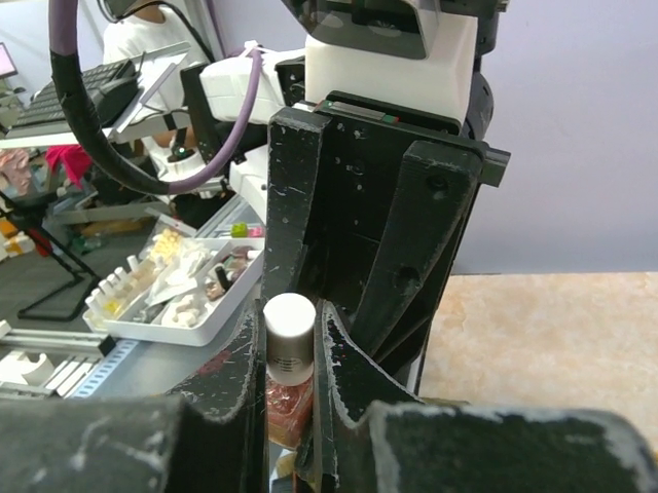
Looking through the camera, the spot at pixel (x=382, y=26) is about 13.5 centimetres away.
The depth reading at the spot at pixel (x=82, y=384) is 66.3 centimetres.
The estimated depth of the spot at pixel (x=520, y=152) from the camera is 63.5 centimetres.
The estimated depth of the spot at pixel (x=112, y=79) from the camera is 62.9 centimetres.
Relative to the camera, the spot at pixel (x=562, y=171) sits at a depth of 63.1 centimetres.
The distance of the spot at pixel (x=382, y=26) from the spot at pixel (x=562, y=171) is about 58.5 centimetres.
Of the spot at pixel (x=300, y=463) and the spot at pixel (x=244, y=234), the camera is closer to the spot at pixel (x=300, y=463).
